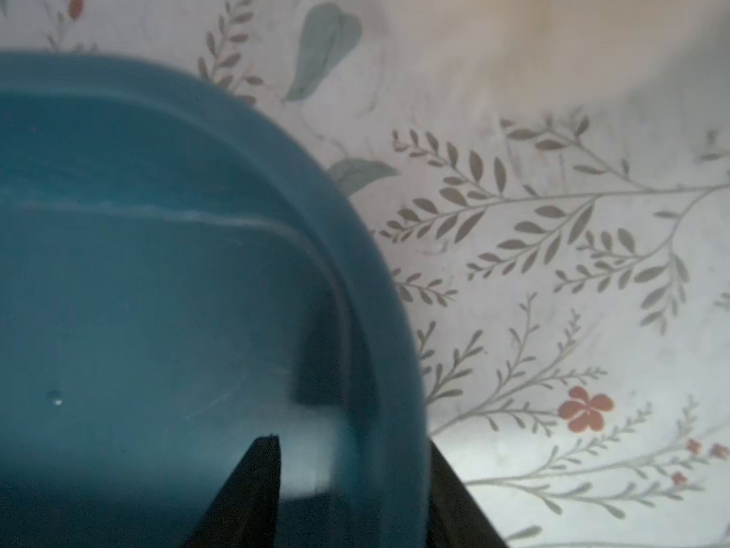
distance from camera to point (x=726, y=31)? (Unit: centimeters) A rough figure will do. 10 centimeters
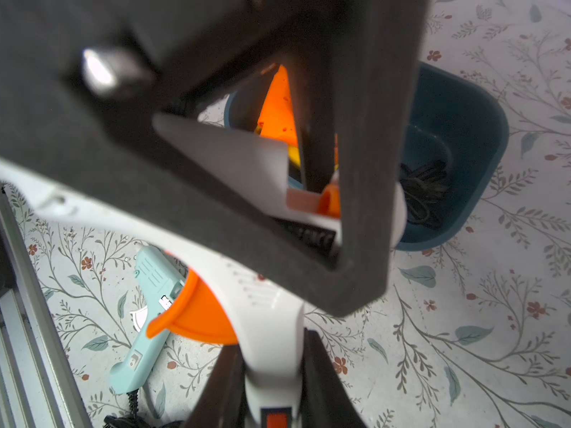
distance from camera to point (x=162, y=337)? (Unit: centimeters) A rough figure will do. 25 centimeters
